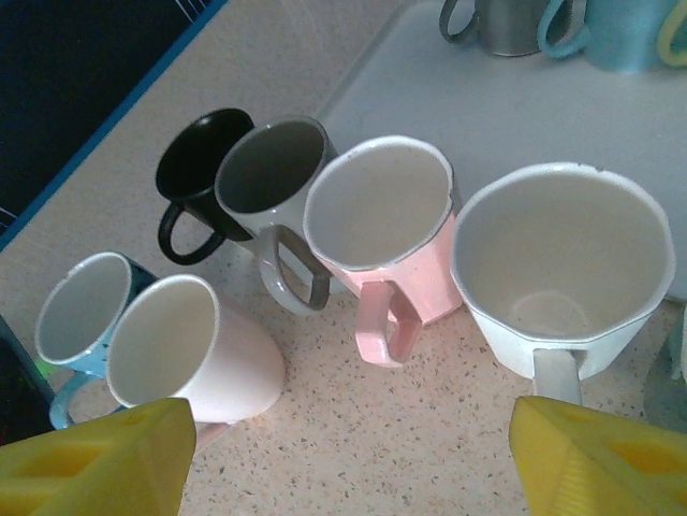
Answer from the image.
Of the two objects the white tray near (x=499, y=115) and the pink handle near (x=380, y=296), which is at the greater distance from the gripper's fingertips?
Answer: The white tray.
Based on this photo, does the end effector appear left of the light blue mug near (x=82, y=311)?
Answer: No.
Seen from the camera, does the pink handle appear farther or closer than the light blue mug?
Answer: Closer.
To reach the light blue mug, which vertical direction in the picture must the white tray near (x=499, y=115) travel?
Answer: Down.
